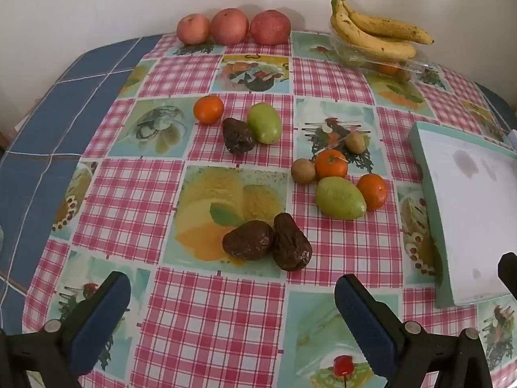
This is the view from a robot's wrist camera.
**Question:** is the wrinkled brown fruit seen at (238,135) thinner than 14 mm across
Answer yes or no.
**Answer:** No.

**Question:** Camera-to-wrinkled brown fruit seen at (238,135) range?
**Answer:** Around 252 mm.

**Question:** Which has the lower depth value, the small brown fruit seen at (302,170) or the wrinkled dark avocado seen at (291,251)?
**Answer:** The wrinkled dark avocado.

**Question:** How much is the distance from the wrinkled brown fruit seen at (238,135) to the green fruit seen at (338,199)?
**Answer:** Around 120 mm.

